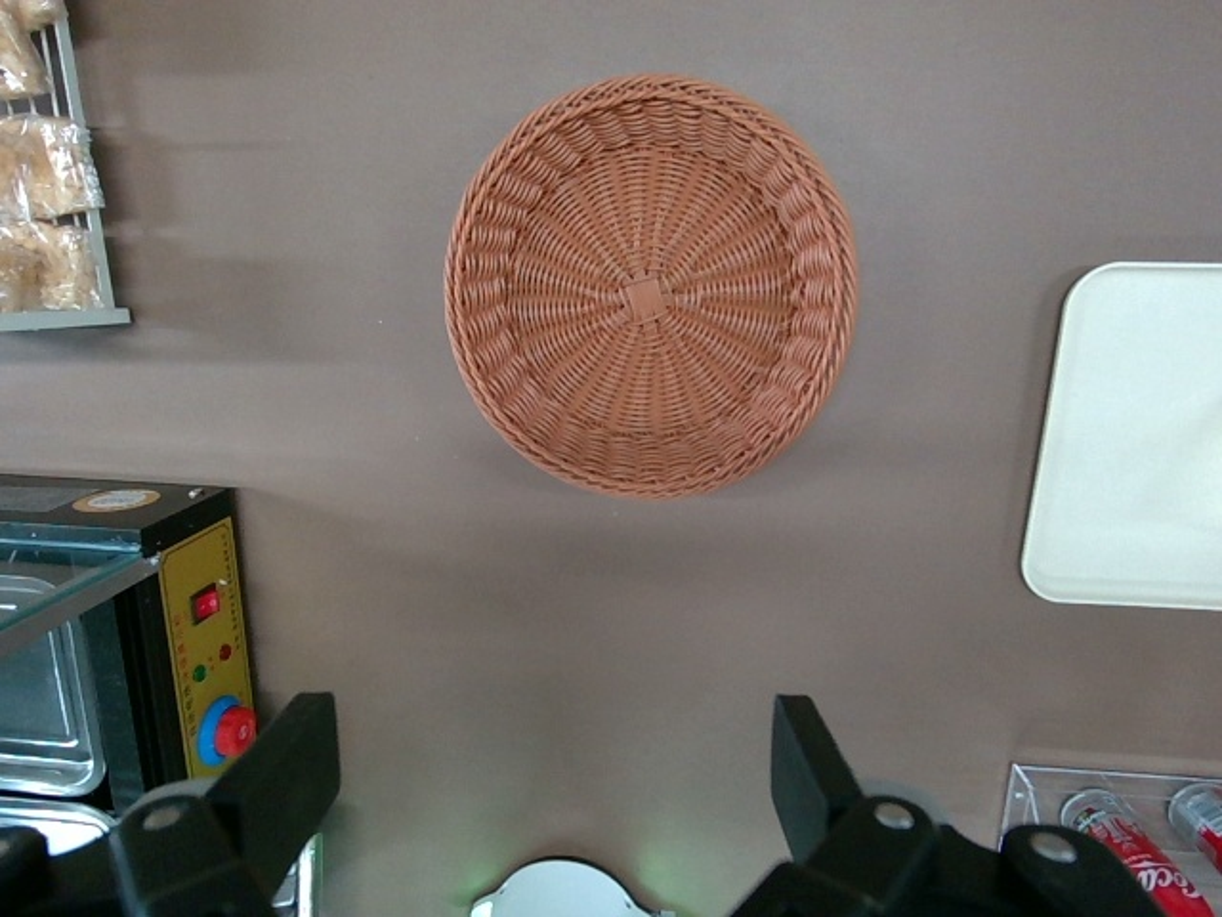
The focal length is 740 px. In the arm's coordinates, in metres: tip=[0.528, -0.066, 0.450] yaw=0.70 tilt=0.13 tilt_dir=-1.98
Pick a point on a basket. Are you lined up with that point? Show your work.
Basket: at (648, 283)
Where the gripper would land: (661, 411)
Gap right in the picture ≈ -0.010 m
Gap up in the picture ≈ 0.099 m
Picture right, in the arm's axes = (cos(yaw), sin(yaw)) = (cos(0.70), sin(0.70)) = (0.765, 0.644)
Picture up, in the arm's axes = (-sin(yaw), cos(yaw)) = (-0.644, 0.765)
Move = gap right * picture right + gap up * picture up = -0.010 * (0.765, 0.644) + 0.099 * (-0.644, 0.765) = (-0.071, 0.069) m
Target = tip + move = (0.528, -0.066) + (-0.071, 0.069) = (0.457, 0.003) m
Length of the move = sqrt((-0.071)^2 + 0.069^2) = 0.099 m
Lined up (within 0.02 m)? 0.099 >= 0.02, so no
